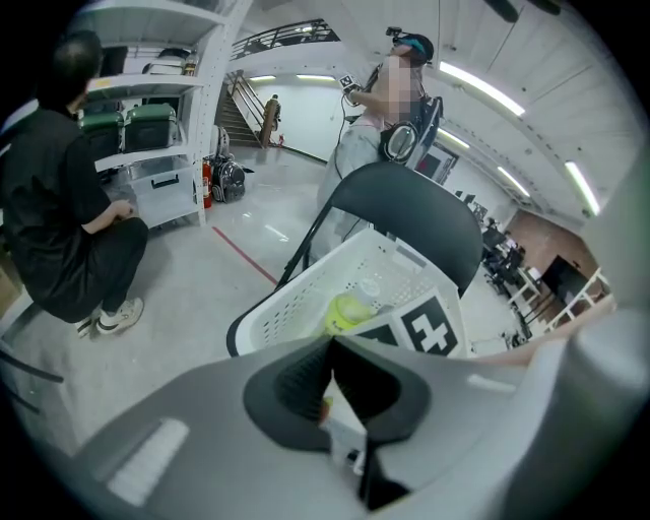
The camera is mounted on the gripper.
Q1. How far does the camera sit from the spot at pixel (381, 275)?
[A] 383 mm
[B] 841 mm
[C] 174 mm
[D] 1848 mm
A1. A

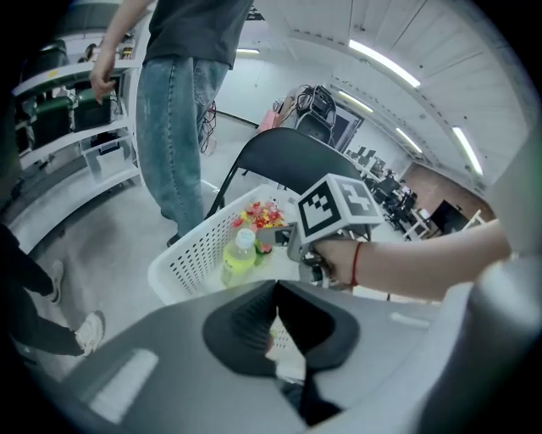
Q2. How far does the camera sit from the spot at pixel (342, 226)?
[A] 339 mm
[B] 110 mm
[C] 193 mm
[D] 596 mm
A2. B

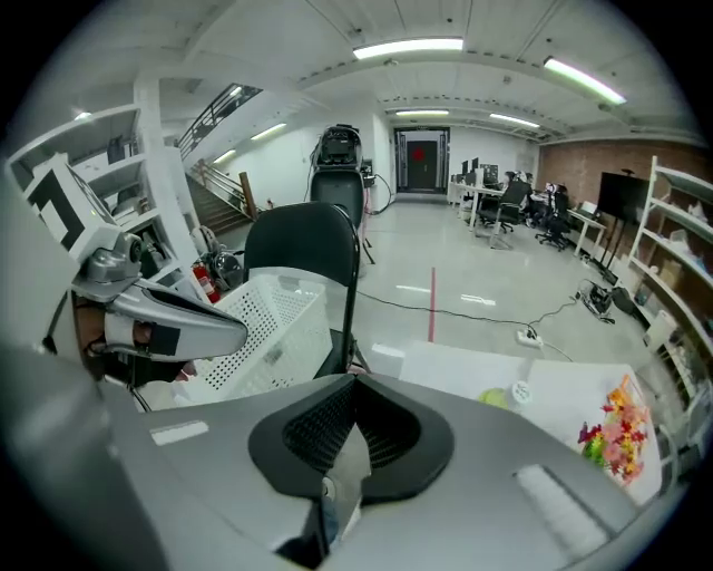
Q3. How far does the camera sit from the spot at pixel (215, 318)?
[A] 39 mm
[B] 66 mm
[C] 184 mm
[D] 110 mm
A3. D

